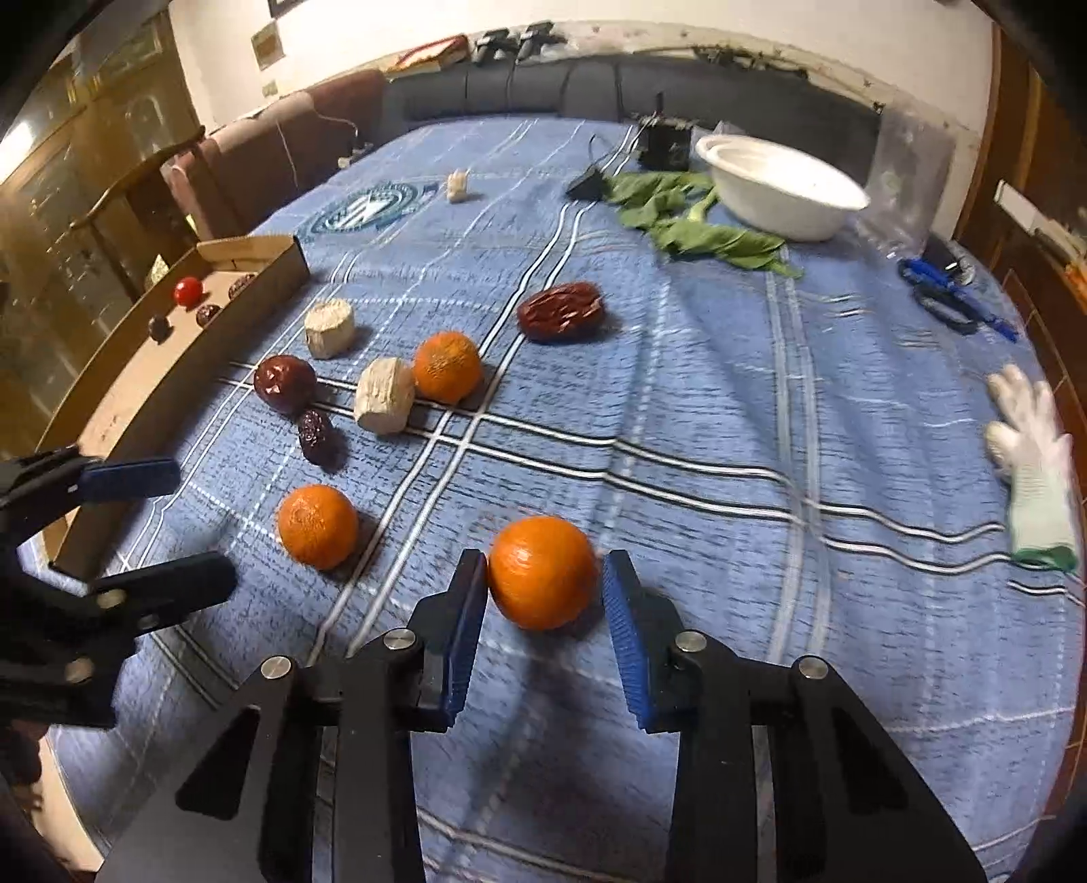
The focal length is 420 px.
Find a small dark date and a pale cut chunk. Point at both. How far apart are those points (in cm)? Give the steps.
Small dark date: at (317, 433), depth ≈ 16.5 cm
Pale cut chunk: at (385, 396), depth ≈ 16.4 cm
Offset across the image ≈ 3.7 cm
Depth offset = 16.5 − 16.4 = 0.1 cm
Total distance = √(offset across the image² + depth offset²) = √(3.7² + 0.1²) = 3.7 cm
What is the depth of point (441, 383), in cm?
17.1
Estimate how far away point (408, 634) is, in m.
0.076
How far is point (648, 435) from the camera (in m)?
0.165
